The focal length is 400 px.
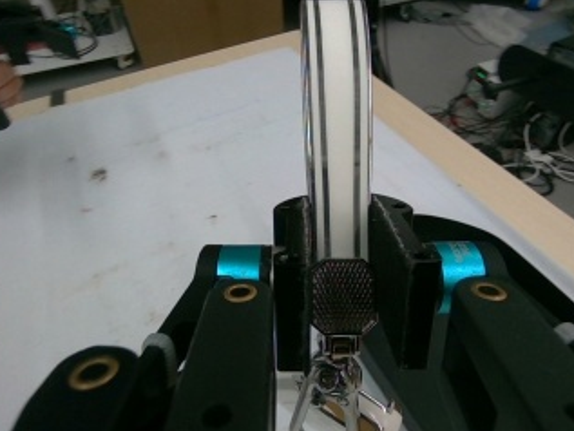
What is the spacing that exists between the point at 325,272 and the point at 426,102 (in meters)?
1.86

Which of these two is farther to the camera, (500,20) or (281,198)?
(500,20)

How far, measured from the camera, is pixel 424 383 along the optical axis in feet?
0.88

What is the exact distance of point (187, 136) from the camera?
496 millimetres

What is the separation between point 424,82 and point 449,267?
201.9 cm

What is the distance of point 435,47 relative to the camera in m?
2.10

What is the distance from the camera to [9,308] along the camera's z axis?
1.118 ft

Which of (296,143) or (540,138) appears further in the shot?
(540,138)

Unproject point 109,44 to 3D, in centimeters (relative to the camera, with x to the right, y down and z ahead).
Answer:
(-87.6, -84.7, 196.1)

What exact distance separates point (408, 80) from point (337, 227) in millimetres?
2004

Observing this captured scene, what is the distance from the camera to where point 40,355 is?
0.31m

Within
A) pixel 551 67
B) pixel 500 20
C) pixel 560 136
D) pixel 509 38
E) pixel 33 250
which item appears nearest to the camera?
pixel 551 67

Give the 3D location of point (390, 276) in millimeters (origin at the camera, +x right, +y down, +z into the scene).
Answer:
(22, 13, 85)

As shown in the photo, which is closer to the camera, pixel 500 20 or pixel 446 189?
pixel 446 189

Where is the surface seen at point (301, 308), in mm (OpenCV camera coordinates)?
(3, 19, 80)

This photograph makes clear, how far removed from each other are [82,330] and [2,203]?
204 millimetres

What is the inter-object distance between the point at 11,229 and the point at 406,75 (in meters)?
1.90

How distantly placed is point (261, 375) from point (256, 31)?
7.023 feet

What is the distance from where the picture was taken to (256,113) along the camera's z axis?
526 millimetres

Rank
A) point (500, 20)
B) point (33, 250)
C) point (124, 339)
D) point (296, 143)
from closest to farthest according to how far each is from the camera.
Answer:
point (124, 339) < point (33, 250) < point (296, 143) < point (500, 20)

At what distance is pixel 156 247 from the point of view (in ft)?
1.24

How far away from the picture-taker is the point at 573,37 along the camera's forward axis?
4.278 ft

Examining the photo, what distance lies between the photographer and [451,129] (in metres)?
1.61
